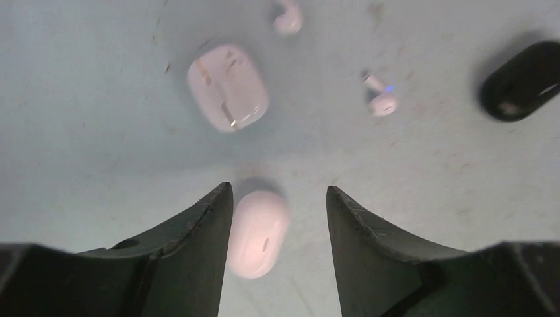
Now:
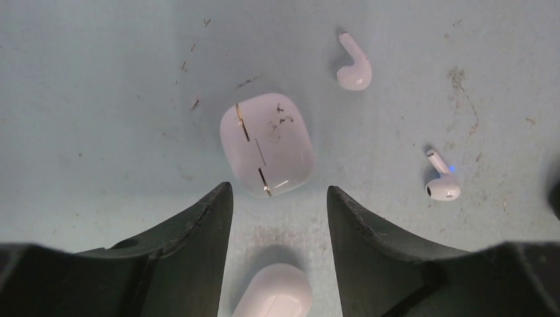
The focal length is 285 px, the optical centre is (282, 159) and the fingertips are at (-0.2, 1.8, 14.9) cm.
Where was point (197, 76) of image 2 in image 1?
[165, 47]
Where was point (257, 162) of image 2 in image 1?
[220, 99]
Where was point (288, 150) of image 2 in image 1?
[244, 86]
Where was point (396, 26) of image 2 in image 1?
out of view
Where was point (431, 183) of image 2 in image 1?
[373, 102]
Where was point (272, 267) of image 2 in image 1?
[252, 194]
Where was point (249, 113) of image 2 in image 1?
[208, 62]
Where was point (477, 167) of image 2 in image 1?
[410, 83]
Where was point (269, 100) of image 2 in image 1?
[222, 49]
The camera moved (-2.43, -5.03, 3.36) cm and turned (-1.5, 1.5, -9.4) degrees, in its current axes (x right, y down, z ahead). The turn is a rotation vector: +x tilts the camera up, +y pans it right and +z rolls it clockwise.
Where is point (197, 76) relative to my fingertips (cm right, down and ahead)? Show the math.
Match in image 1: (165, 47)
Lens distortion: small
Corrected for the turn = (165, 47) rotated by (1.5, -1.5, 9.4) degrees = (176, 18)
Shift in y = 18 - 76 = -58 px
Pixels from centre = 18 - 159 = -141 px
Depth = (focal length * move down - pixels from centre * move ahead) / shift = (285 * (-5.03) - (-141) * 3.36) / (-58) = (-1433.55 - (-473.76)) / (-58) = -959.79 / (-58) = 16.5 cm
Right of the camera = (x - centre x) * depth / focal length = (197 - 282) * 16.5 / 285 = -4.9 cm
Down from the camera = (y - centre y) * depth / focal length = (76 - 159) * 16.5 / 285 = -4.8 cm
From the fingertips = (right, down, depth) - fingertips = (-4.9, -4.8, 16.5) - (-0.2, 1.8, 14.9) = (-4.7, -6.6, 1.6) cm
Is that point where the fingertips would close? no
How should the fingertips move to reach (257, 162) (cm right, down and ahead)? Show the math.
Match in image 1: (220, 99)
Lens distortion: small
Corrected for the turn = (220, 99) rotated by (1.5, -1.5, 9.4) degrees = (223, 81)
Shift in y = 81 - 162 = -81 px
Pixels from centre = 81 - 159 = -78 px
Depth = (focal length * move down - pixels from centre * move ahead) / shift = (285 * (-5.03) - (-78) * 3.36) / (-81) = (-1433.55 - (-262.08)) / (-81) = -1171.47 / (-81) = 14.5 cm
Right of the camera = (x - centre x) * depth / focal length = (257 - 282) * 14.5 / 285 = -1.3 cm
Down from the camera = (y - centre y) * depth / focal length = (162 - 159) * 14.5 / 285 = 0.2 cm
From the fingertips = (right, down, depth) - fingertips = (-1.3, 0.2, 14.5) - (-0.2, 1.8, 14.9) = (-1.1, -1.6, -0.4) cm
Is that point where the fingertips would close? maybe
